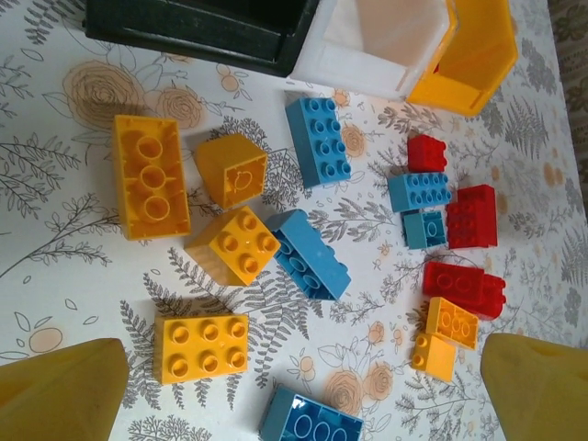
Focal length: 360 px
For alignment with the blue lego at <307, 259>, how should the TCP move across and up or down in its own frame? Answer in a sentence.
Move the gripper 0.4 cm right and 4.7 cm down.

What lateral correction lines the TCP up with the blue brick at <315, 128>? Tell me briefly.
1.0 cm right, more or less.

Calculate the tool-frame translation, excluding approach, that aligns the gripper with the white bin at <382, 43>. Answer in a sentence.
To line the gripper up with the white bin at <382, 43> in its own frame, it should move 7.2 cm right and 7.6 cm up.

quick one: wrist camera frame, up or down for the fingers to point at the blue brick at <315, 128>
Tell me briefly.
Up.

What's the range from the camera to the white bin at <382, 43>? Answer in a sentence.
It's roughly 31.0 cm from the lens.

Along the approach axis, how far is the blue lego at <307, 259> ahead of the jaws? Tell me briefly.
Roughly 12.1 cm.

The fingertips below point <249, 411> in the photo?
No.

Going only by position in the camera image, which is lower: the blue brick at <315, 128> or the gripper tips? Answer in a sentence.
In the camera image, the gripper tips appear lower than the blue brick at <315, 128>.

